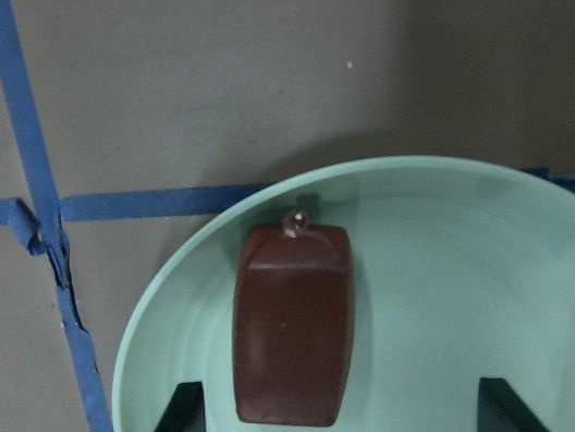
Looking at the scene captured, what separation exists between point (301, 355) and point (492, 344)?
0.085 meters

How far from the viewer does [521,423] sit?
119 mm

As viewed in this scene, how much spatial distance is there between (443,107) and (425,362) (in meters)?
0.096

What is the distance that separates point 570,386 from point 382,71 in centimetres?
13.8

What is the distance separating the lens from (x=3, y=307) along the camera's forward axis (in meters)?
0.202

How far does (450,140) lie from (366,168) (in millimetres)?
37

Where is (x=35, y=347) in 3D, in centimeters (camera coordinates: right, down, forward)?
(-10.3, 5.4, 20.8)

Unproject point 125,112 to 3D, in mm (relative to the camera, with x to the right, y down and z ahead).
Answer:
(-55, -35, 172)

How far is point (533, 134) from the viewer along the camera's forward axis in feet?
0.537

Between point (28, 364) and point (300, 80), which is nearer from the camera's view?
point (300, 80)

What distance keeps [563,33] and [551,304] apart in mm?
92

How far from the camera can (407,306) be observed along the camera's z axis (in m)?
0.184

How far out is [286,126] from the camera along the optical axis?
169 millimetres

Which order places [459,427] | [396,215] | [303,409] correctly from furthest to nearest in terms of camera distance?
[459,427]
[396,215]
[303,409]

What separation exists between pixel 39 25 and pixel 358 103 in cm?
10.7

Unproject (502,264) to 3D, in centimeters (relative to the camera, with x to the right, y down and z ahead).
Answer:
(7.6, 1.7, 17.5)

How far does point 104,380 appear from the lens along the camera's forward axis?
0.693ft

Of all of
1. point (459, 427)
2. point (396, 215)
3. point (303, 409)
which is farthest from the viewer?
point (459, 427)

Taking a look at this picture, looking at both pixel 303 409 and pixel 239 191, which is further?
pixel 239 191

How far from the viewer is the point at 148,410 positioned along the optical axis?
0.191m

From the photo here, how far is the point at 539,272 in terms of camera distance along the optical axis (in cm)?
17.4

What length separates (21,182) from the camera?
0.184 m
